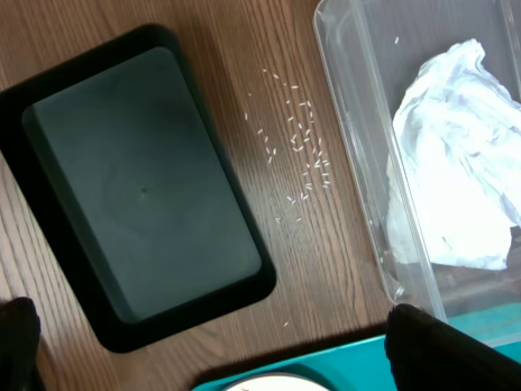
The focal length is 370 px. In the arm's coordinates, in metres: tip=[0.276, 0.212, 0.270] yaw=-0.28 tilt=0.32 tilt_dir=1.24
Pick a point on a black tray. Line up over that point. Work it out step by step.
Black tray: at (102, 128)
Spot straight below the gripper: (209, 186)
Gap right in the picture: about -0.107 m
Gap up in the picture: about 0.057 m
Picture right, in the arm's axes = (cos(yaw), sin(yaw)) = (cos(-0.28), sin(-0.28)) = (0.961, -0.276)
Picture up, in the arm's axes = (-sin(yaw), cos(yaw)) = (0.276, 0.961)
Move = gap right * picture right + gap up * picture up = -0.107 * (0.961, -0.276) + 0.057 * (0.276, 0.961) = (-0.087, 0.084) m
Target = tip + move = (0.276, 0.212) + (-0.087, 0.084) = (0.189, 0.296) m
Length of the move = sqrt((-0.087)^2 + 0.084^2) = 0.121 m
Lined up before the move (within 0.02 m)? 0.121 >= 0.02, so no
